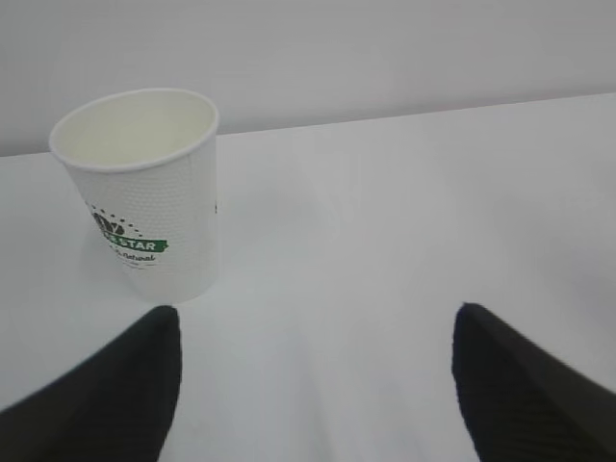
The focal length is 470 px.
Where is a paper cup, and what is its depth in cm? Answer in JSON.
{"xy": [149, 192], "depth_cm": 24.0}
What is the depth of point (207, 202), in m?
0.278
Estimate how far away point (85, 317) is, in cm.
29.8
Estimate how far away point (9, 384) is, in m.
0.260
